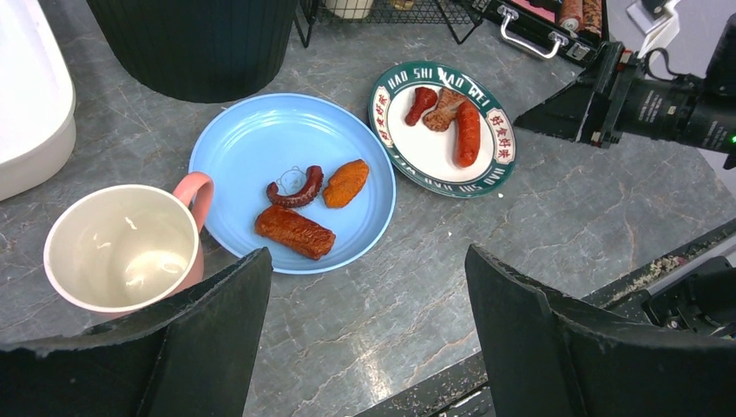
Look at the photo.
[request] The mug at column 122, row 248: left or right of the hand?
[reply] left
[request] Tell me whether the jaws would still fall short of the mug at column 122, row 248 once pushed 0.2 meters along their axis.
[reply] no
